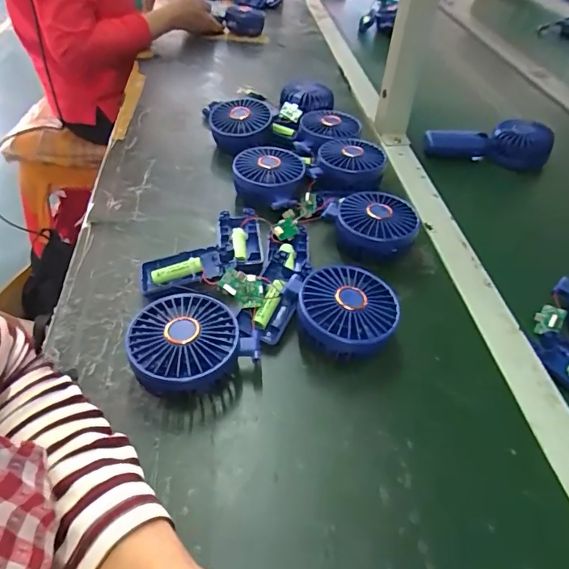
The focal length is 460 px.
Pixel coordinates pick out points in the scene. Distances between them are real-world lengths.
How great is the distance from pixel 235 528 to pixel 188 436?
0.076 m

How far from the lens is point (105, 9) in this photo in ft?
2.663

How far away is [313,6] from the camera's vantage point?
1.136 metres

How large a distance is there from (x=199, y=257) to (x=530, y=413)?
329mm

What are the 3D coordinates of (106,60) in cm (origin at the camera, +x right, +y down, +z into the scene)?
(-32.3, -40.6, 82.4)

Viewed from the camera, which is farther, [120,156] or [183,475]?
[120,156]

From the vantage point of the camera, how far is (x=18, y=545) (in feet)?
0.617

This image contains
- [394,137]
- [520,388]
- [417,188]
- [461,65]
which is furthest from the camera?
[461,65]

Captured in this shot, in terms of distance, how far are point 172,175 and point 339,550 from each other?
46.5 cm

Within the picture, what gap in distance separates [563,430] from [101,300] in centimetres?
42.0

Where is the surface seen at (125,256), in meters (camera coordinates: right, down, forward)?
(-0.170, -0.030, 0.488)

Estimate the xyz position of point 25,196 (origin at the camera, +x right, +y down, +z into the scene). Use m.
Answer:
(-0.609, -0.206, 1.071)

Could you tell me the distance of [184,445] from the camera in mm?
346

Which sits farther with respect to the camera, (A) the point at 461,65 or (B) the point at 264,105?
(A) the point at 461,65

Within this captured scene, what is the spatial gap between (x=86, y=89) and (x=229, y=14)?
0.336 m

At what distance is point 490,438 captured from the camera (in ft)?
1.169

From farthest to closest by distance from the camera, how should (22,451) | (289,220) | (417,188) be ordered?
(417,188)
(289,220)
(22,451)

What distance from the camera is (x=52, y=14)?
2.482 ft

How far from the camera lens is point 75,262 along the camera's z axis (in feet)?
1.542

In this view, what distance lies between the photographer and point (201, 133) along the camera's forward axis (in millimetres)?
699

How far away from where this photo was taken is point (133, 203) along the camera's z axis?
53.8 cm

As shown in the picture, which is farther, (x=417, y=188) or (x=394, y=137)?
(x=394, y=137)

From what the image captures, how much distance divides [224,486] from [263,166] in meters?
0.365
